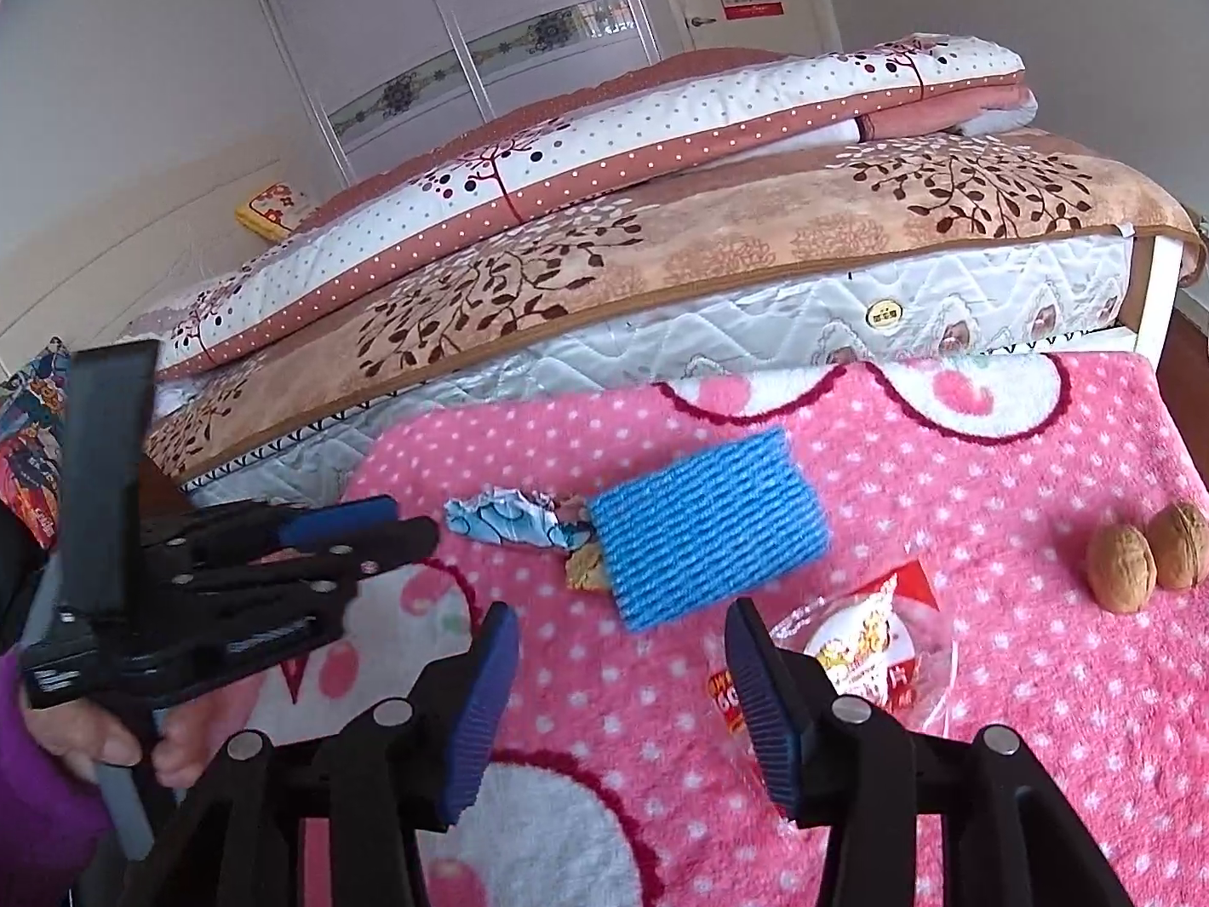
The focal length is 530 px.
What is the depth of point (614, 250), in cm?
50.2
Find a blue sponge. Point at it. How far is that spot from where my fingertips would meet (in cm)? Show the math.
Where the fingertips would meet: pixel (628, 626), depth ≈ 12.9 cm
Blue sponge: pixel (702, 531), depth ≈ 20.6 cm
Ahead = object depth - fingertip depth = 20.6 - 12.9 = 7.7 cm
Right of the fingertips ≈ 3.0 cm
Down from the fingertips ≈ -1.7 cm
Straight-line distance = √(ahead² + right² + down²) = √(7.7² + 3.0² + (-1.7)²) = 8.4 cm
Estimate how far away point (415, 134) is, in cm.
212.7
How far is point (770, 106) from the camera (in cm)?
54.2
